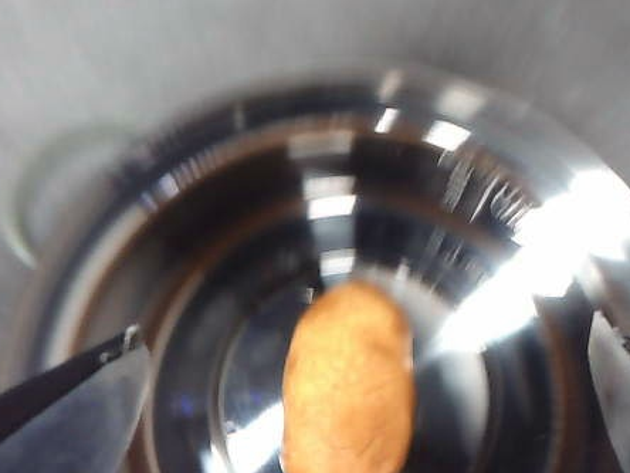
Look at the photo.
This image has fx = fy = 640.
the potato seen at (348, 415) separation from fingertips: 11 cm
